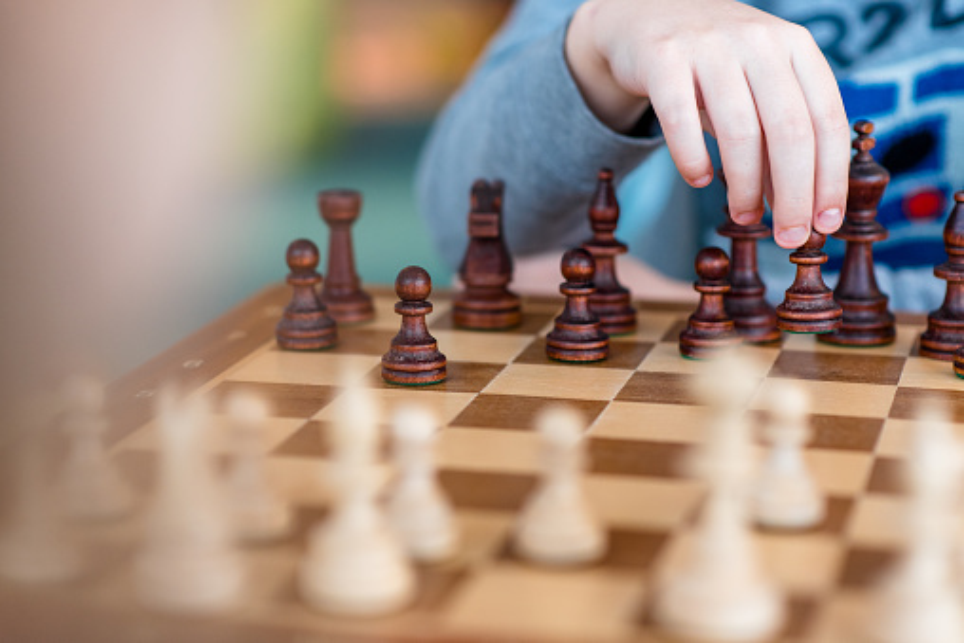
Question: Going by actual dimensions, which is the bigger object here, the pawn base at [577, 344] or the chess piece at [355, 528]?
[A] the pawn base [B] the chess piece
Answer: B

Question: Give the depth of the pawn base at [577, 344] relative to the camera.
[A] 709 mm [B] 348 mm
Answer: A

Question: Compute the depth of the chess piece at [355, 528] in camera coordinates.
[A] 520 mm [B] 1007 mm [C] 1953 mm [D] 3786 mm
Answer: A

